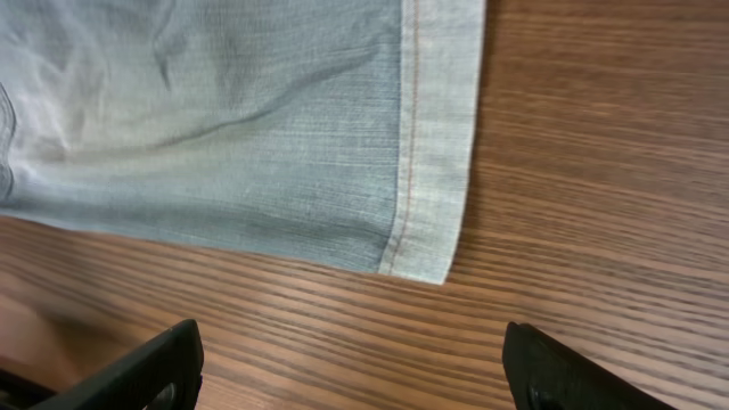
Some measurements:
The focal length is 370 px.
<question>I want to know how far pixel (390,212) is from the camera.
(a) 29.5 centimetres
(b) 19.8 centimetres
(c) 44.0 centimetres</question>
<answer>(b) 19.8 centimetres</answer>
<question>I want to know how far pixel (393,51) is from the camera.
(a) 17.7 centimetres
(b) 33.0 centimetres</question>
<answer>(a) 17.7 centimetres</answer>
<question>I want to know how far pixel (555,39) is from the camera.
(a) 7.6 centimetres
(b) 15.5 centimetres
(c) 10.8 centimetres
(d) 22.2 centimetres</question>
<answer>(b) 15.5 centimetres</answer>
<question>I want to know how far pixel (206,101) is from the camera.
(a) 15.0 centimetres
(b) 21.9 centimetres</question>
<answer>(b) 21.9 centimetres</answer>
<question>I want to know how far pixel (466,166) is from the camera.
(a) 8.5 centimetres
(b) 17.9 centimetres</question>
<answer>(b) 17.9 centimetres</answer>
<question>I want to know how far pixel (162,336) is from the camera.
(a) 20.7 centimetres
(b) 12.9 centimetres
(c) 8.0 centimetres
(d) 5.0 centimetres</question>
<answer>(c) 8.0 centimetres</answer>
